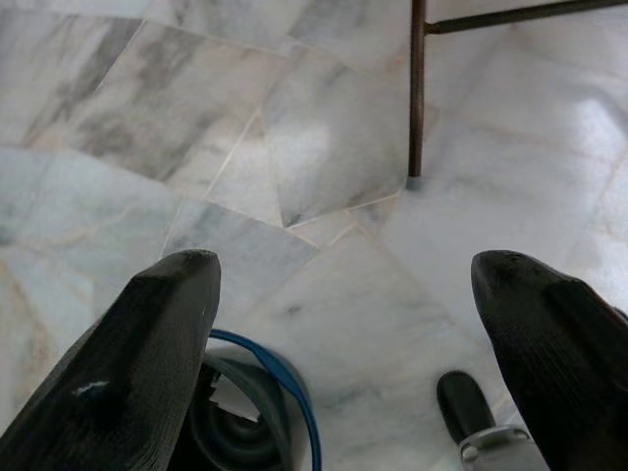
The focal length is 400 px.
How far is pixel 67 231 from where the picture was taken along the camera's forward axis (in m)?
0.83

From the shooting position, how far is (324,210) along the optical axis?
2.370 ft

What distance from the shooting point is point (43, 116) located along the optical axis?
2.848ft

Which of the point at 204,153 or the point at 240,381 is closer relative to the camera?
the point at 240,381

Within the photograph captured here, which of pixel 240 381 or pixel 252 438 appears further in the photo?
pixel 252 438

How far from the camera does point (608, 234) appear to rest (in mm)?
634

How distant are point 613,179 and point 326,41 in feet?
1.86

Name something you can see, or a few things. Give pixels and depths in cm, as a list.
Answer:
- table leg (418, 88): 60.5 cm
- pale marble floor (324, 146): 74.2 cm

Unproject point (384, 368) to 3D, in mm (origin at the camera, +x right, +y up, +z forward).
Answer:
(112, -225, 664)

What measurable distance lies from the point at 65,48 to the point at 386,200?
0.79 m

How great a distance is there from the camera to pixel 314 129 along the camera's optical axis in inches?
29.64

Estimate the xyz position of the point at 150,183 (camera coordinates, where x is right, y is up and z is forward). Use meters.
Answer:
(-0.338, 0.104, 0.802)

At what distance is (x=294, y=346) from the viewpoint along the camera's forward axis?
69.6 cm

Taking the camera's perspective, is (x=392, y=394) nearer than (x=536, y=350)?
No

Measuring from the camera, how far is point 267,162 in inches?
29.92

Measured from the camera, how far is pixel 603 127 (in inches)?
25.95

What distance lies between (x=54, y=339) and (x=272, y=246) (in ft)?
1.63

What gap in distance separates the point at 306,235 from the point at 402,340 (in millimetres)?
247
